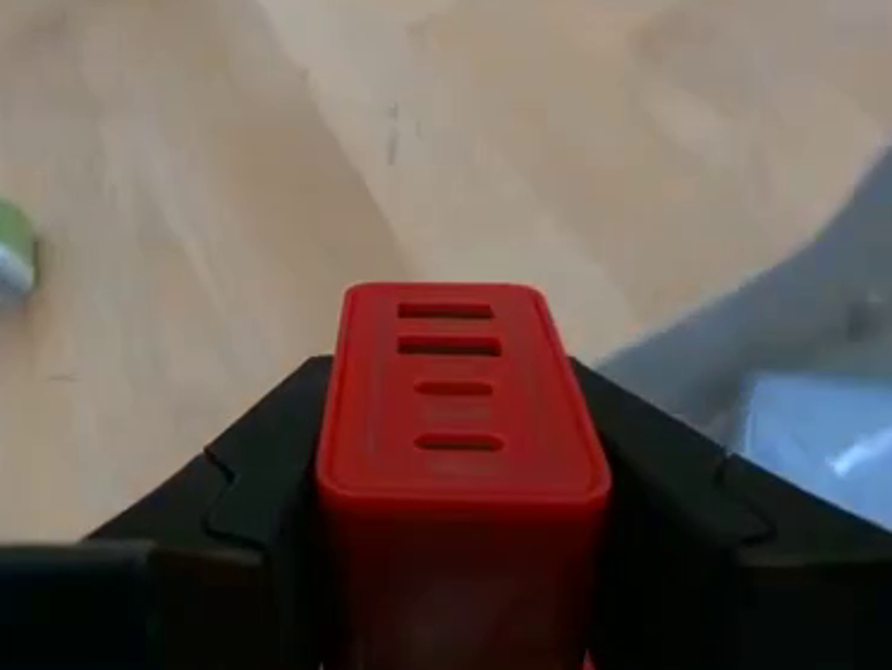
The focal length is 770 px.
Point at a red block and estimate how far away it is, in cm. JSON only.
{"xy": [453, 417], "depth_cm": 7.7}
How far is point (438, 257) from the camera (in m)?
0.26
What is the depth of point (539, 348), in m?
0.09
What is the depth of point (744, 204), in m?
0.23
